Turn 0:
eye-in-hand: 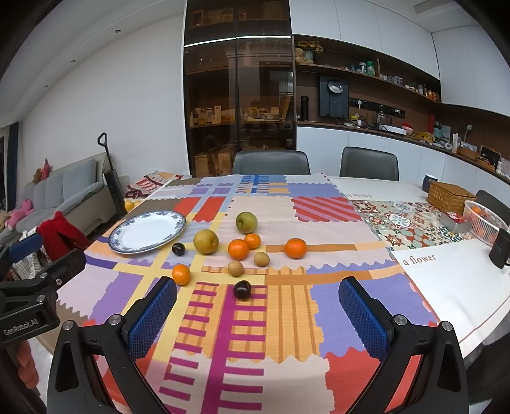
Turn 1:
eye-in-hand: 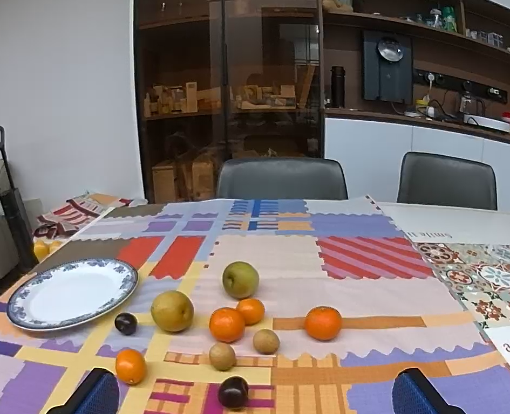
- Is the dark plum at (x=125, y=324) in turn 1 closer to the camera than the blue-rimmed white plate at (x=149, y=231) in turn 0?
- yes
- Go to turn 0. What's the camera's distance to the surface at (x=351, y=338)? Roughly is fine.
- 0.21 meters
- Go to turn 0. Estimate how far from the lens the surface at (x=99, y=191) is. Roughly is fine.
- 1.62 meters
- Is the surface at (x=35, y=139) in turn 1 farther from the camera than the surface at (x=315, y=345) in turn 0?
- yes
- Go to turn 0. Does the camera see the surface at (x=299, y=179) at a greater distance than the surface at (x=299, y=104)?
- no
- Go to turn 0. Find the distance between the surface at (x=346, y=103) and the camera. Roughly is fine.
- 1.40 meters
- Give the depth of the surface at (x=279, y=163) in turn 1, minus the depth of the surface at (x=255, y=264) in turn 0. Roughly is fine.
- 0.62 meters
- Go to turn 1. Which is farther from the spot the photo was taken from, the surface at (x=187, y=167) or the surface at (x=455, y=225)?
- the surface at (x=187, y=167)
